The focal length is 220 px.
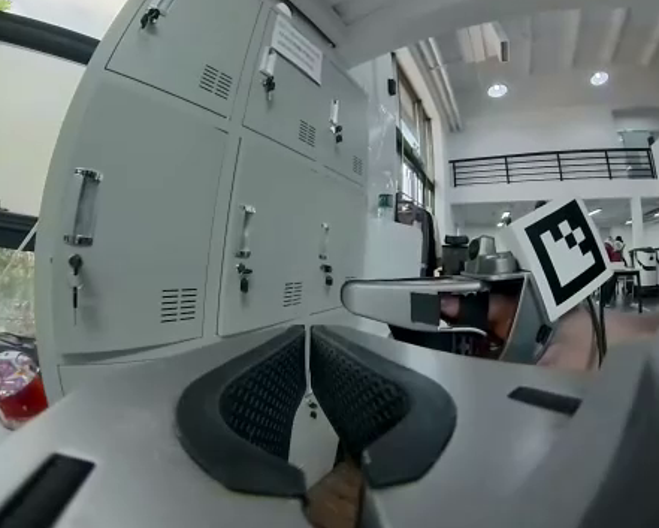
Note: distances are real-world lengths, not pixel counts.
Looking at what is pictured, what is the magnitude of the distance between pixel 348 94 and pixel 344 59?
1137 millimetres

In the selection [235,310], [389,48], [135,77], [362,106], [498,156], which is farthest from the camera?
[498,156]

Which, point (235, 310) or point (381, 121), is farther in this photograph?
point (381, 121)

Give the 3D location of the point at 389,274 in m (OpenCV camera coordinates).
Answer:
(0.256, 0.048, 0.979)

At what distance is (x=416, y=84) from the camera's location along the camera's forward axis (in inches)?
156.84

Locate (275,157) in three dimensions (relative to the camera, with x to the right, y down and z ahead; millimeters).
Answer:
(-126, -250, 484)

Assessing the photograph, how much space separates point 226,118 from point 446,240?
3278 mm

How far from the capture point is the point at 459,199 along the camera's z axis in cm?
568.0

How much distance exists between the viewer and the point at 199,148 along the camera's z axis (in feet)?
1.094

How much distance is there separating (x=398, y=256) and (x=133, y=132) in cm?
101.0

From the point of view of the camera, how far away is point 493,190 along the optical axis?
204.84 inches

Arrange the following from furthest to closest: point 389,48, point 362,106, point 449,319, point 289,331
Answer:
point 389,48, point 362,106, point 449,319, point 289,331

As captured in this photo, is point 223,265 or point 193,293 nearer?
point 193,293

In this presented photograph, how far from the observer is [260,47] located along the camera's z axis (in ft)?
1.253

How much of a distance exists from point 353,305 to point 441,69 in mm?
6042

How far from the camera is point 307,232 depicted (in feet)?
1.976

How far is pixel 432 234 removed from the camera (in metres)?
2.557

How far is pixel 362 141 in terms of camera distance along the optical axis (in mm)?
810

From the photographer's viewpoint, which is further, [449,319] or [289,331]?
[449,319]

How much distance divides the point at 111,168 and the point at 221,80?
29.1cm

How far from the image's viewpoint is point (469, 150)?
5.308 metres

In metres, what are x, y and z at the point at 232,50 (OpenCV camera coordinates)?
(-0.207, -0.467, 0.330)

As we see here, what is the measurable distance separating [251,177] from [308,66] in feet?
1.427
